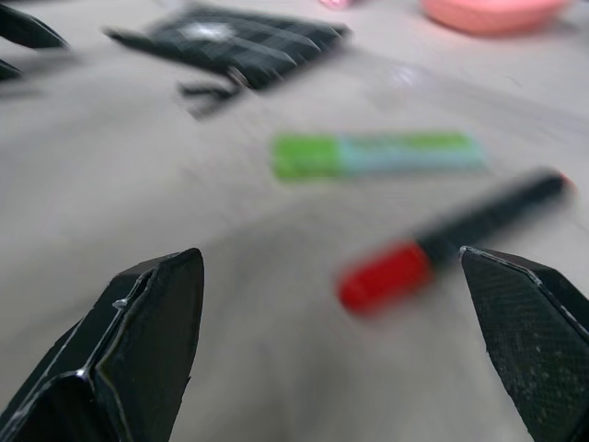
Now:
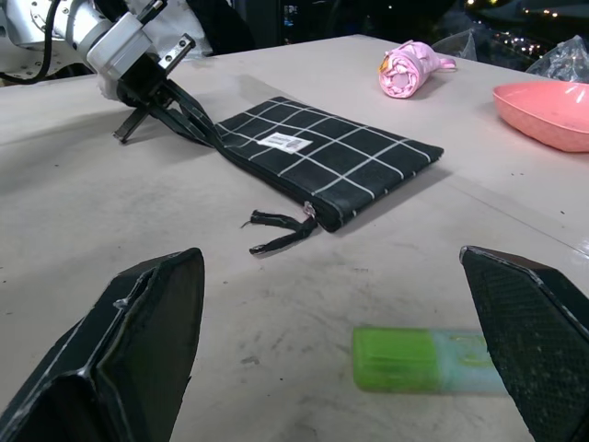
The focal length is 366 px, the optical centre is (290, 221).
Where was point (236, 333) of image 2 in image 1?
[169, 164]
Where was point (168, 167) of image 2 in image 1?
[107, 67]
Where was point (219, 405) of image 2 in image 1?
[153, 203]
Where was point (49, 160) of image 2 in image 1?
out of view
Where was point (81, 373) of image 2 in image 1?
on the gripper
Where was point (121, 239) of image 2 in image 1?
[63, 117]
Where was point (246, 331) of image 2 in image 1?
[178, 162]
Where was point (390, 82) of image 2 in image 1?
out of view
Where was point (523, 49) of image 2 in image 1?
out of view
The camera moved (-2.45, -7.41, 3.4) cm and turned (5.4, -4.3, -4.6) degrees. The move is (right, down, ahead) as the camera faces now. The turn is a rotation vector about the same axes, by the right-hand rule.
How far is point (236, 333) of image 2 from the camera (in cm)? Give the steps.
Same point in image 1: (169, 164)
Lens distortion: small
Corrected for the turn = (169, 164) rotated by (-5.4, 4.3, 4.6) degrees = (203, 192)
Parallax in y = 192 − 333 = -141 px
Pixels from centre = 192 − 221 = -29 px
Depth = (focal length × move down − pixels from centre × move ahead) / parallax = (366 × (-7.41) − (-29) × 3.4) / (-141) = (-2712.06 − (-98.6)) / (-141) = -2613.46 / (-141) = 18.5 cm
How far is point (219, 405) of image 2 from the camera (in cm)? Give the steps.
Same point in image 1: (153, 203)
Lens distortion: small
Corrected for the turn = (153, 203) rotated by (-5.4, 4.3, 4.6) degrees = (184, 228)
Parallax in y = 228 − 405 = -177 px
Pixels from centre = 228 − 221 = 7 px
Depth = (focal length × move down − pixels from centre × move ahead) / parallax = (366 × (-7.41) − 7 × 3.4) / (-177) = (-2712.06 − 23.8) / (-177) = -2735.86 / (-177) = 15.5 cm
